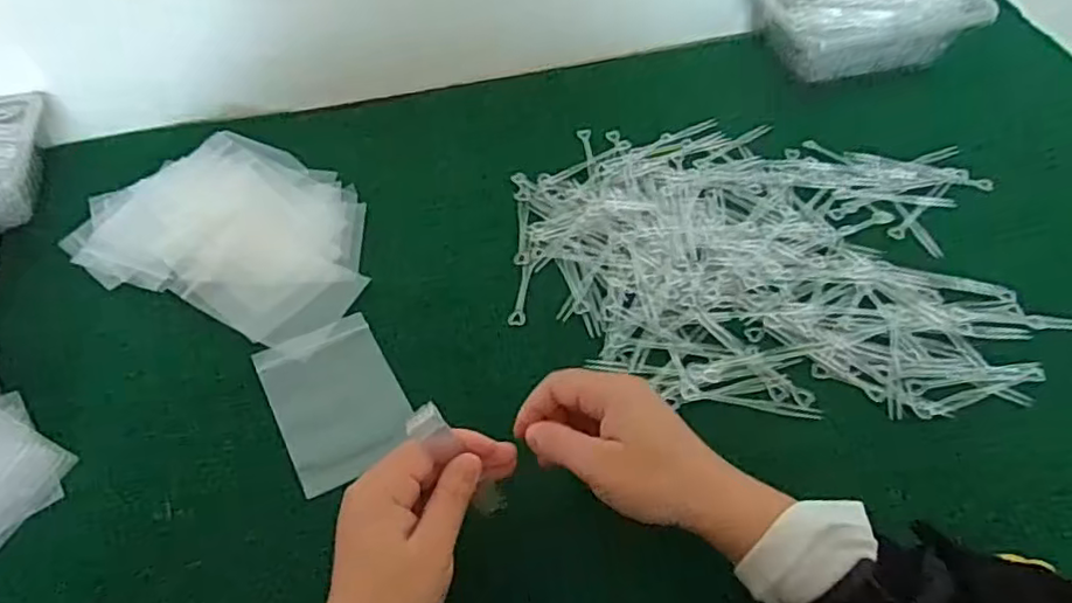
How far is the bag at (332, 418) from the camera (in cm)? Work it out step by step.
Edges: (305, 333), (363, 474)
Physical span: about 10.1 cm
Apparent span = sqrt((363 - 305)^2 + (474 - 333)^2) = 152 px
Focal length: about 710 px
Distance from the camera = focal length * physical span / apparent span = 710 * 10.1 / 152 = 47.2 cm
